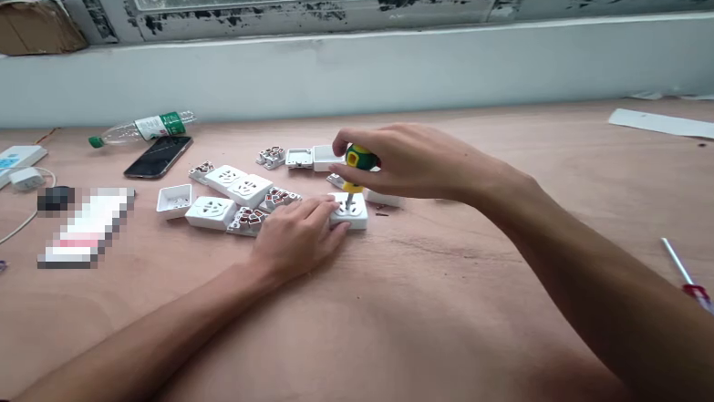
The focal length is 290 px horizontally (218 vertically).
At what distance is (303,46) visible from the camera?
514 millimetres

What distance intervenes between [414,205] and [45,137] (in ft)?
2.66

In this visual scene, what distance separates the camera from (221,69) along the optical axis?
0.52 metres

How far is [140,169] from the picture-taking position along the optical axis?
44.1cm

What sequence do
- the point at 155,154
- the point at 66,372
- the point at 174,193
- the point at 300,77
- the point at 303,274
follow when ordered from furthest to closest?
the point at 300,77
the point at 155,154
the point at 174,193
the point at 303,274
the point at 66,372

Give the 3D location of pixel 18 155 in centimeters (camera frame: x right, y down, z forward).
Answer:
(-67.3, -10.9, 41.1)

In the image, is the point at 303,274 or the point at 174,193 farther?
the point at 174,193

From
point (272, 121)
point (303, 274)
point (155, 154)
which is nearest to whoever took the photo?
point (303, 274)

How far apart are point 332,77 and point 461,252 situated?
0.50 meters

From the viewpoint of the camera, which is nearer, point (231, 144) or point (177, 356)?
point (177, 356)

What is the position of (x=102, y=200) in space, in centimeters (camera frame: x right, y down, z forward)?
(-38.9, 0.7, 36.7)

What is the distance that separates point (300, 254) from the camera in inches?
12.47

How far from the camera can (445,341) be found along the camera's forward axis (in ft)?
1.05

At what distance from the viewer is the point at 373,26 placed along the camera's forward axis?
0.56 m

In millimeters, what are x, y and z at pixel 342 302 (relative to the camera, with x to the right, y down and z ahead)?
(-19, 136, 330)

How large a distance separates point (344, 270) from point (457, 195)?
182mm

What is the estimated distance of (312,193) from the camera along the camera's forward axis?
1.511 ft

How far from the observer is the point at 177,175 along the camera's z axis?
45.1cm

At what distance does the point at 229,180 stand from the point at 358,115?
0.42 metres

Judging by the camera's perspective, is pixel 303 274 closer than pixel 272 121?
Yes

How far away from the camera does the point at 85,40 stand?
429mm

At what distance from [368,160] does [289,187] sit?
24.1 centimetres

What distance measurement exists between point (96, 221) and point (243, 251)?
0.774 feet
